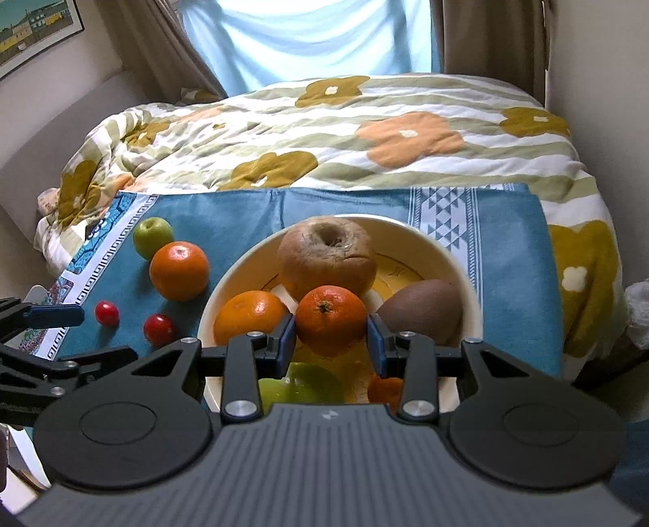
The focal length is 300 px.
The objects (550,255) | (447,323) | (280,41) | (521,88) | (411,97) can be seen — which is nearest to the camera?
(447,323)

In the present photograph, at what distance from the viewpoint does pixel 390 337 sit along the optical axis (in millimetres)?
105

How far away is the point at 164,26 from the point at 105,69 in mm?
446

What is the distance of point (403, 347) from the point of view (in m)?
0.10

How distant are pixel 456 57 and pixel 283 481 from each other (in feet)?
4.66

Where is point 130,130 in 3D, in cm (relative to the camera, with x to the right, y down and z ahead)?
(-88.5, -53.6, 106.3)

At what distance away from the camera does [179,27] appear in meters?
1.17

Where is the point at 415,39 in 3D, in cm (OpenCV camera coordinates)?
(41.7, -100.1, 113.9)

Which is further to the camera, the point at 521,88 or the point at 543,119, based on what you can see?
the point at 521,88

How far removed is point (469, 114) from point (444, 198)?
2.125 ft

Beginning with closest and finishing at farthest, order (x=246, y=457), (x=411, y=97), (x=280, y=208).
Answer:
(x=246, y=457), (x=280, y=208), (x=411, y=97)

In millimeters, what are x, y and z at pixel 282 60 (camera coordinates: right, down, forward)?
(-237, -997, 1349)

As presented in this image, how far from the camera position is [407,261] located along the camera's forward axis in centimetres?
23.9

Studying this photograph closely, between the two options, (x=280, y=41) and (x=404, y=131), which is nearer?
(x=404, y=131)

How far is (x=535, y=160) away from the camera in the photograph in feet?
1.79

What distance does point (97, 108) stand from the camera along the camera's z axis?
109.6cm

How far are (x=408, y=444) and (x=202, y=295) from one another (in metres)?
0.27

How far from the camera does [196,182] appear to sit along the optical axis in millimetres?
843

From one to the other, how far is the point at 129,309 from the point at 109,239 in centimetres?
18.3

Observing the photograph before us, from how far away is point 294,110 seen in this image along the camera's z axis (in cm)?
100.8

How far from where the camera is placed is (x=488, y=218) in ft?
0.85

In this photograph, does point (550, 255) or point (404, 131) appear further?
point (404, 131)

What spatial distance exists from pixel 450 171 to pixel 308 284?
54.9cm
